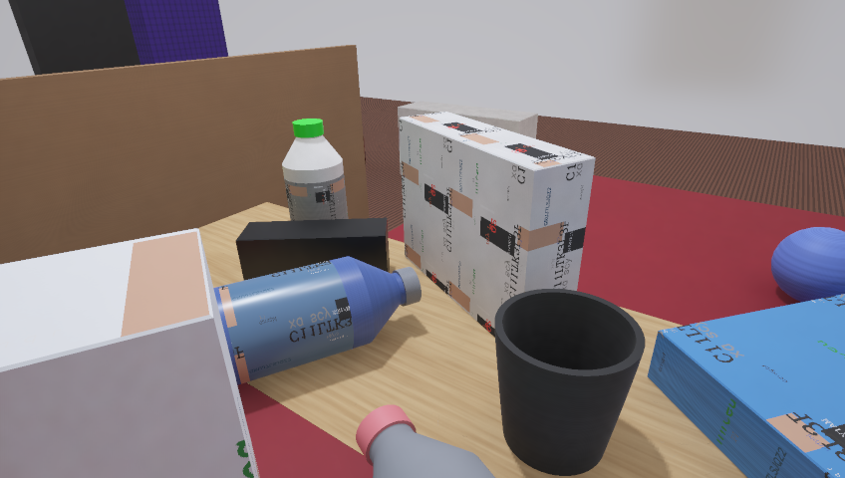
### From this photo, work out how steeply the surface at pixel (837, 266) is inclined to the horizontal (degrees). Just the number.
63

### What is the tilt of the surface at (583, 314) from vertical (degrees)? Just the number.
5

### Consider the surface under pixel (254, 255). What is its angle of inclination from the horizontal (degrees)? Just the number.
90

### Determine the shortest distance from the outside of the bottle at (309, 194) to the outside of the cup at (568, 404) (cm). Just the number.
26.6

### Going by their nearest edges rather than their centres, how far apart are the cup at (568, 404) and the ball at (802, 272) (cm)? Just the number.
22.6

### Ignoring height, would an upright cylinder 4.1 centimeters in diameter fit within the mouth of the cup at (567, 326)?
Yes.

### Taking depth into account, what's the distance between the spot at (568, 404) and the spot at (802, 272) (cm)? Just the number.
28.9

